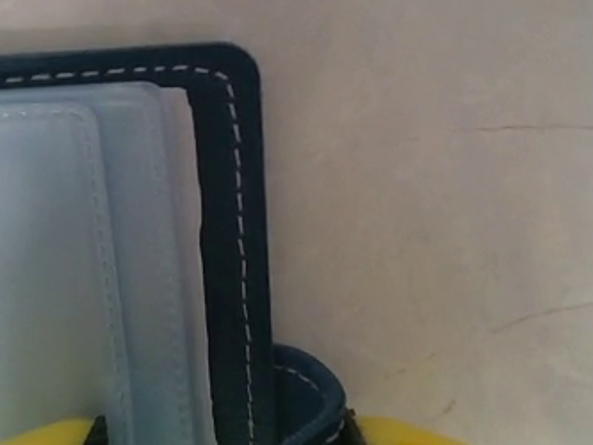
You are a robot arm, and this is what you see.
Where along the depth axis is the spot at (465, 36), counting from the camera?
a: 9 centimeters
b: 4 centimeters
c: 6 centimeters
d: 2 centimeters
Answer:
a
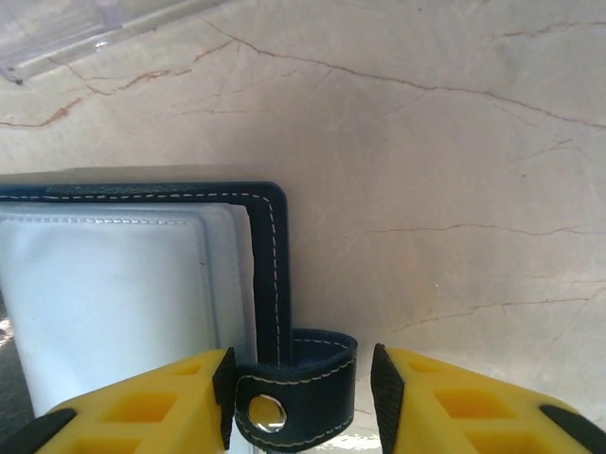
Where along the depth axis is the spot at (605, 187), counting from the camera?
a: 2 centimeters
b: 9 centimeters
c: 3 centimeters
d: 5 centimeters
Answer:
b
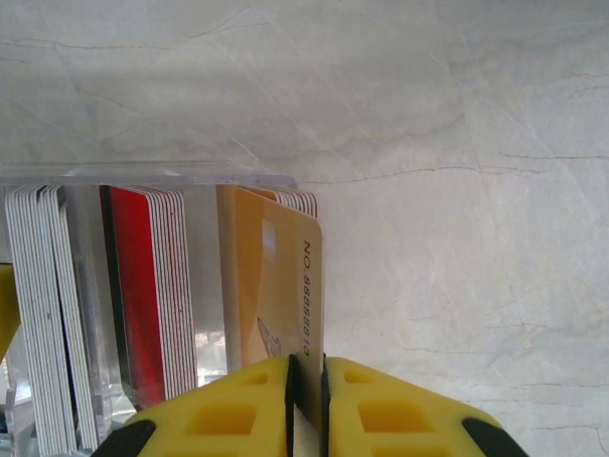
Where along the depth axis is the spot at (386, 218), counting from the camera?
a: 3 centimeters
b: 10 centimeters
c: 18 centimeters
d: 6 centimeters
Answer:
c
